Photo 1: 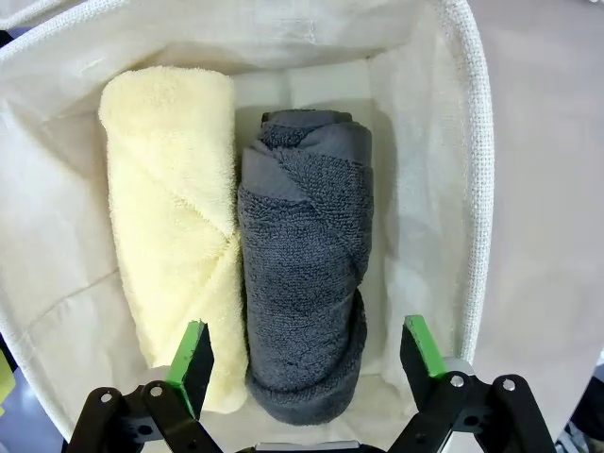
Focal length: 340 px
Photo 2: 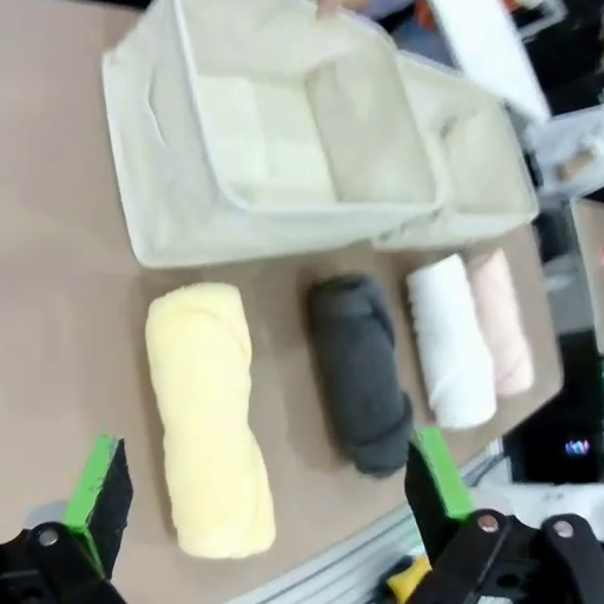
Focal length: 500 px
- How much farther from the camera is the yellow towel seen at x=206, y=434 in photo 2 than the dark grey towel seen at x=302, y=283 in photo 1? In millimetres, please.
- 184 mm
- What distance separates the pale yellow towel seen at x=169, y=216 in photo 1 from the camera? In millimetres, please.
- 169 mm
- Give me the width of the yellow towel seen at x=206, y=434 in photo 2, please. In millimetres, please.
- 64 mm
